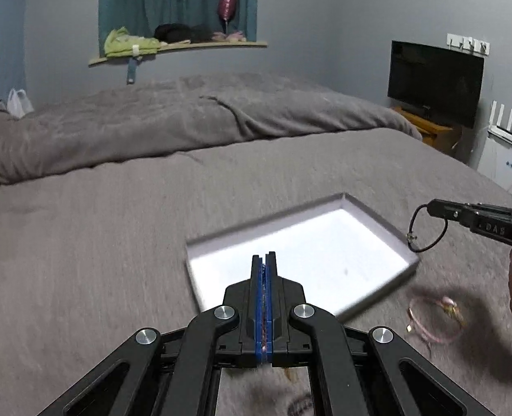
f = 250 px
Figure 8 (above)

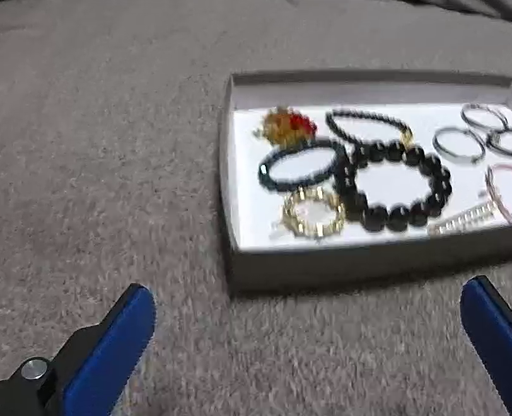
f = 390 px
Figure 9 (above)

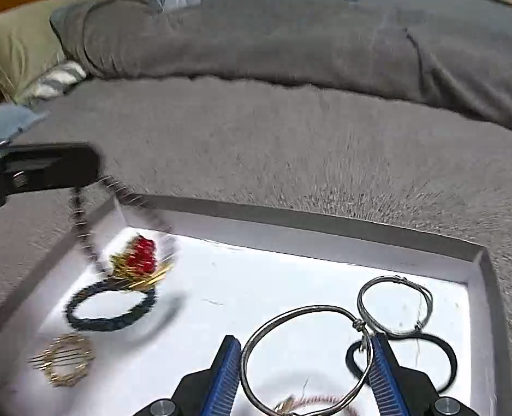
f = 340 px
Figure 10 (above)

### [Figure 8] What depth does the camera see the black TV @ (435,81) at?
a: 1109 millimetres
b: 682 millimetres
a

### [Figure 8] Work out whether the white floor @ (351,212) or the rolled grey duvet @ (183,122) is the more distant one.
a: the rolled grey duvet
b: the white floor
a

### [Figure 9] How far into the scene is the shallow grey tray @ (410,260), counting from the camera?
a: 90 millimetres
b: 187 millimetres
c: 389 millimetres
b

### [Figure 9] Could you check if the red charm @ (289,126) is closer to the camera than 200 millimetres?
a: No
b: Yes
a

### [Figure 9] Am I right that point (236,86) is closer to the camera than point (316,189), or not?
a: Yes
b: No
b

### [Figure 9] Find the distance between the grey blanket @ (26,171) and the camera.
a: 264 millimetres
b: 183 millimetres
a

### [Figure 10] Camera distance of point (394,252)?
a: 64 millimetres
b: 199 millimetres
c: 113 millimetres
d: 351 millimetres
b

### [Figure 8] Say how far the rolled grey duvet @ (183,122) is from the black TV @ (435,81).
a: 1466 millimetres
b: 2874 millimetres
a

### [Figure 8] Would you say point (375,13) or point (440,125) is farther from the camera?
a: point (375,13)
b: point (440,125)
a

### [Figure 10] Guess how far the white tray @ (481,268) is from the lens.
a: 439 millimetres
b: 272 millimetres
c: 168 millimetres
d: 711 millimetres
c

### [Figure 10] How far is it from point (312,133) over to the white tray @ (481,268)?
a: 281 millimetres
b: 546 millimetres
a

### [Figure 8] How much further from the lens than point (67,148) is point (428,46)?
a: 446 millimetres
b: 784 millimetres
a

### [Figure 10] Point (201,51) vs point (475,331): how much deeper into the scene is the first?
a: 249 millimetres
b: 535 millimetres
b

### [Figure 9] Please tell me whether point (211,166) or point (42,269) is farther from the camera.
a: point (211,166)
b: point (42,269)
a

